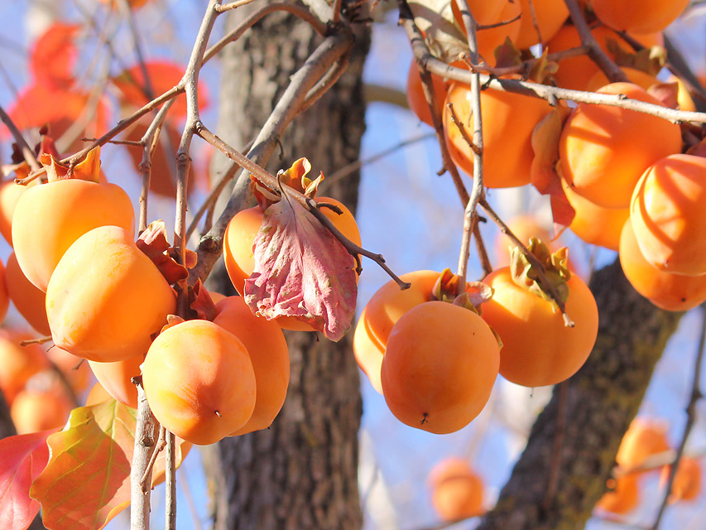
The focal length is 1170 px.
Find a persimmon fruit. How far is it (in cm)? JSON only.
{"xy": [107, 297], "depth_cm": 49.8}
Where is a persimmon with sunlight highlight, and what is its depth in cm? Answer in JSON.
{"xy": [540, 320], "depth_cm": 59.4}
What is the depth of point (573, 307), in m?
0.60
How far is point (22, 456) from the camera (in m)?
0.64
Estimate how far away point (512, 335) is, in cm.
59.9
